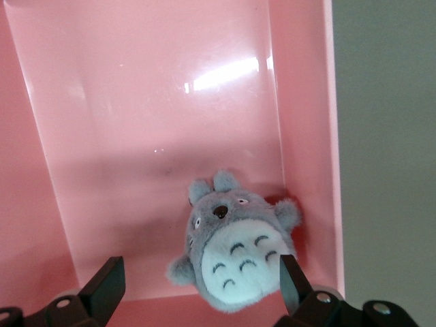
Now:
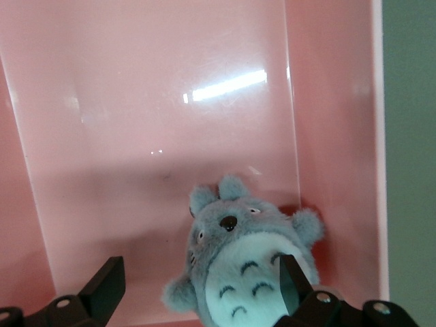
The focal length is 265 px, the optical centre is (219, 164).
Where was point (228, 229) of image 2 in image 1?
[220, 217]
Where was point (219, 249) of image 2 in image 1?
[212, 233]
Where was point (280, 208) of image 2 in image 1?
[265, 198]
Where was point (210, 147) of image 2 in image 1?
[206, 145]
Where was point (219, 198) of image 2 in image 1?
[213, 190]
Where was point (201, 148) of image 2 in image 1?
[198, 146]
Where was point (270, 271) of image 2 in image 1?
[254, 251]
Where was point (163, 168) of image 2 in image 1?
[165, 164]
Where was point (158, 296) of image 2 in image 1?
[163, 273]
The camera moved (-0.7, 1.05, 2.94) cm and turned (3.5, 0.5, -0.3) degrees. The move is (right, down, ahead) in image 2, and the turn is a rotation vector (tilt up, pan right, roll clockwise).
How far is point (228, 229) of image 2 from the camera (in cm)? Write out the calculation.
In image 1: (220, 217)
Lens distortion: small
With the camera's turn undone = (220, 217) rotated by (-3.5, -0.5, 0.3) degrees = (217, 234)
Disparity in x = 217 - 228 = -11 px
Pixels from centre = 217 - 219 = -2 px
Depth = (focal length * move right - pixels from centre * move ahead) / disparity = (265 * (-0.7) - (-2) * 2.94) / (-11) = (-185.5 - (-5.88)) / (-11) = -179.62 / (-11) = 16.3 cm
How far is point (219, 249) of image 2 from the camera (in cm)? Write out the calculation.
In image 1: (212, 233)
Lens distortion: small
With the camera's turn undone = (212, 233) rotated by (-3.5, -0.5, 0.3) degrees = (209, 251)
Disparity in x = 209 - 219 = -10 px
Pixels from centre = 209 - 219 = -10 px
Depth = (focal length * move right - pixels from centre * move ahead) / disparity = (265 * (-0.7) - (-10) * 2.94) / (-10) = (-185.5 - (-29.4)) / (-10) = -156.1 / (-10) = 15.6 cm
